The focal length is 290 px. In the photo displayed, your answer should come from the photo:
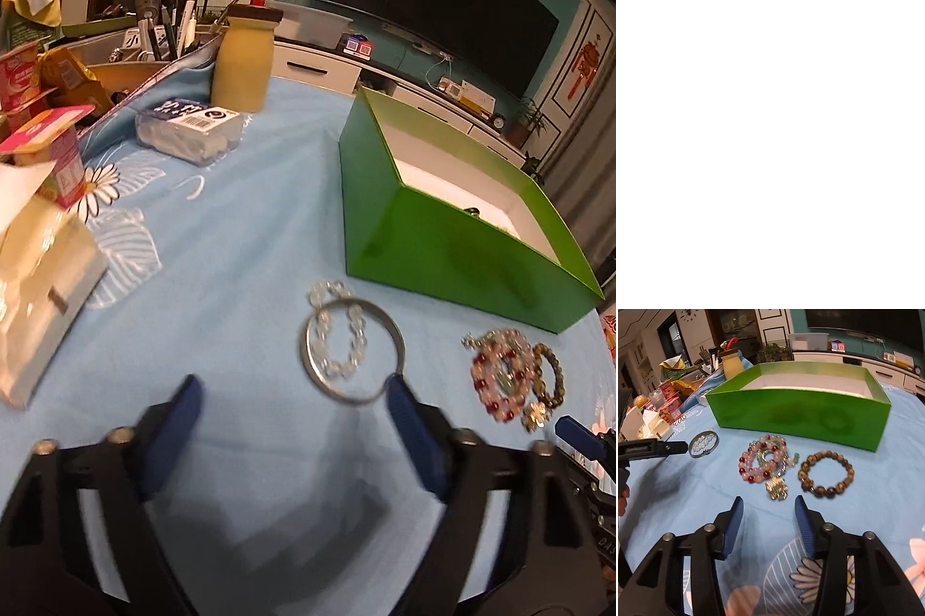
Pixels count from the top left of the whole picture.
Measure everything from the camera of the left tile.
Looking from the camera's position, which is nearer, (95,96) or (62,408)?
(62,408)

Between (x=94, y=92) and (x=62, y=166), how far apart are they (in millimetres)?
151

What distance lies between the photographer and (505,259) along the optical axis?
156 millimetres

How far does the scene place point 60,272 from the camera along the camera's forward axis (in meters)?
0.094

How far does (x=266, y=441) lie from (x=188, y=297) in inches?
3.26

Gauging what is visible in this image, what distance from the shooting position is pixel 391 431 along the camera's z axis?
13.8 cm

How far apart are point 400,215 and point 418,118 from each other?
0.694 feet

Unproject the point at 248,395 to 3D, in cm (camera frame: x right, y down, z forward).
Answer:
(-2.7, 4.1, 12.9)

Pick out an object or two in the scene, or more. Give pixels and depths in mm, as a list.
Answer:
- table (223, 266): 160 mm

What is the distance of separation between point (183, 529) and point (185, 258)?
0.465 ft

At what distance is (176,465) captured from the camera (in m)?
0.102

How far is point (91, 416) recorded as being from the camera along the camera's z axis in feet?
0.322

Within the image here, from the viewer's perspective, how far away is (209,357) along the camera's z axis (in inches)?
5.19

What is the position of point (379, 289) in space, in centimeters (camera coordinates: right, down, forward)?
(4.6, -1.2, 18.6)

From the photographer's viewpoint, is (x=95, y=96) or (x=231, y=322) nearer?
(x=231, y=322)

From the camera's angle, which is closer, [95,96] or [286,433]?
[286,433]

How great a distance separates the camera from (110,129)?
0.173 metres

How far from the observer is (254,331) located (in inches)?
5.75
